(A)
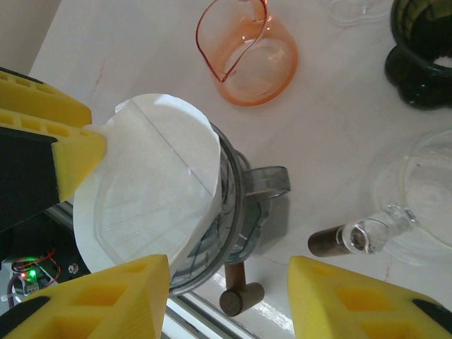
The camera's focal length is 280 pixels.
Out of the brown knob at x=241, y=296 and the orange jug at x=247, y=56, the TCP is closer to the brown knob.
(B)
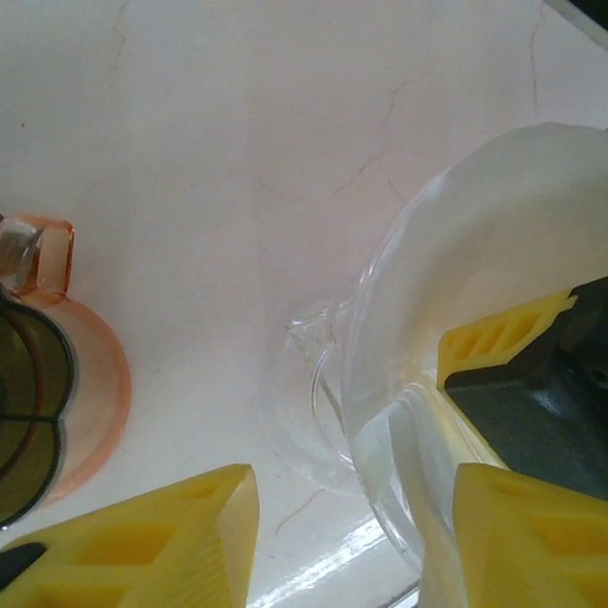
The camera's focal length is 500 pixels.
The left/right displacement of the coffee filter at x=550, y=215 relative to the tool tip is 5cm to the right.
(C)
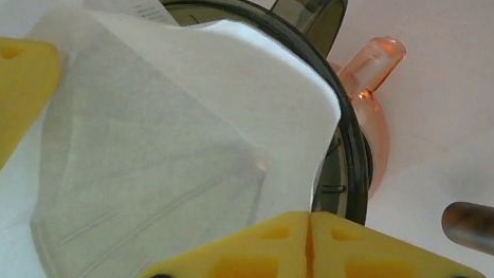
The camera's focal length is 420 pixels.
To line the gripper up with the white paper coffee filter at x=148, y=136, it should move 5cm to the left and 0cm up.
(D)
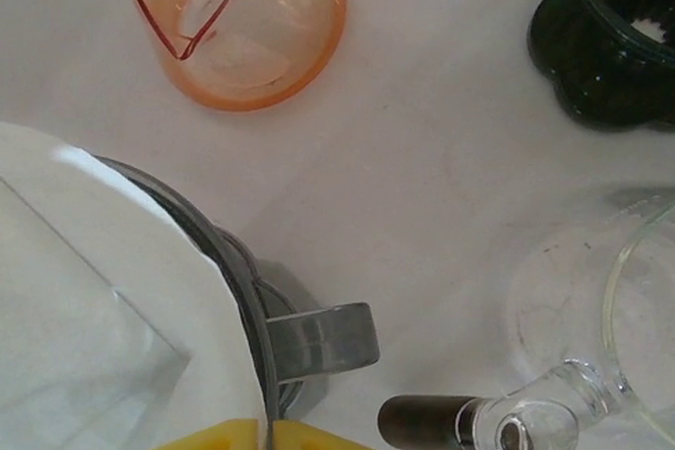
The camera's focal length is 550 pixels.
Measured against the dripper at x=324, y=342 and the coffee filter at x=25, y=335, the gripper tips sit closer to the dripper.
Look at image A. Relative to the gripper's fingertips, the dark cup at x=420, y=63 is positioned 14cm to the right, 5cm up and 14cm forward.
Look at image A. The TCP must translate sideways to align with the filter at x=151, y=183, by 5cm to the left.
